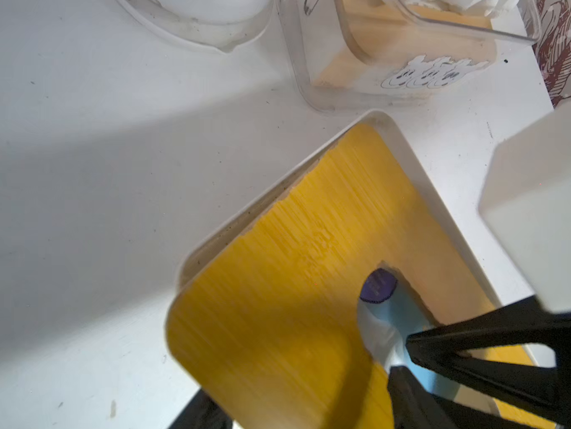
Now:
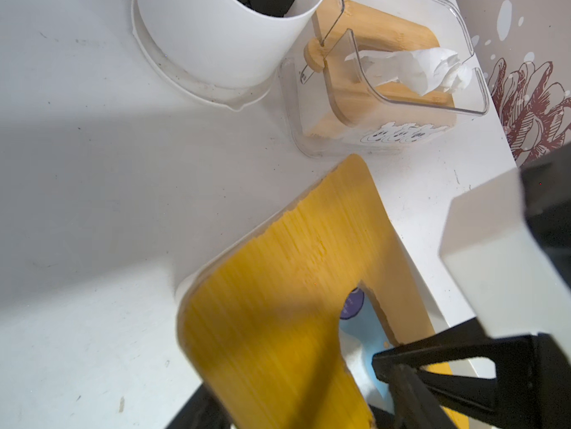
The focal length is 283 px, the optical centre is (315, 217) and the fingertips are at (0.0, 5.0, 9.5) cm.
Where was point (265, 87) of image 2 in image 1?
[261, 25]
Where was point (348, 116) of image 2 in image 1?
[367, 49]
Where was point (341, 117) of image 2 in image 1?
[358, 52]
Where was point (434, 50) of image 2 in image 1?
out of view
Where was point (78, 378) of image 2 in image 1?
[58, 382]
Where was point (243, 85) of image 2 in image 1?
[235, 19]
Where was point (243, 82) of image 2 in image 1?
[234, 13]
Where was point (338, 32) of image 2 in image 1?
out of view
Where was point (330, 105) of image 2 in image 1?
[344, 37]
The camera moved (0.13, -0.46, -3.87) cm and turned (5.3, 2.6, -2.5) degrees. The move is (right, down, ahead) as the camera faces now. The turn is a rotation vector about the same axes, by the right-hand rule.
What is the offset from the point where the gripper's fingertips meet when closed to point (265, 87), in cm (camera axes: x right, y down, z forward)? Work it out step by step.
Same point in image 1: (261, 25)
Lens distortion: small
Without the rotation = (261, 25) rotated by (-5.3, -2.6, 2.5) degrees = (258, 57)
Parallax in y = 57 - 87 = -30 px
Pixels from centre = 57 - 217 = -160 px
Depth = (focal length * move down - pixels from centre * move ahead) / parallax = (283 * (-0.46) - (-160) * (-3.87)) / (-30) = (-130.18 - 619.2) / (-30) = -749.38 / (-30) = 25.0 cm
Right of the camera: about -4.4 cm
Down from the camera: about -10.7 cm
Offset = (right, down, depth) - fingertips = (-4.4, -10.7, 25.0) - (0.0, 5.0, 9.5) = (-4.4, -15.7, 15.5) cm
Would the fingertips close on that exact spot? no
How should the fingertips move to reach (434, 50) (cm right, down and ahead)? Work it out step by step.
Same point in image 1: out of view, so can't triangulate
Depth: about 20.2 cm
Right of the camera: about 8.6 cm
Down from the camera: about -11.2 cm
Offset = (right, down, depth) - fingertips = (8.6, -11.2, 20.2) - (0.0, 5.0, 9.5) = (8.6, -16.2, 10.7) cm
Would the fingertips close on that exact spot? no
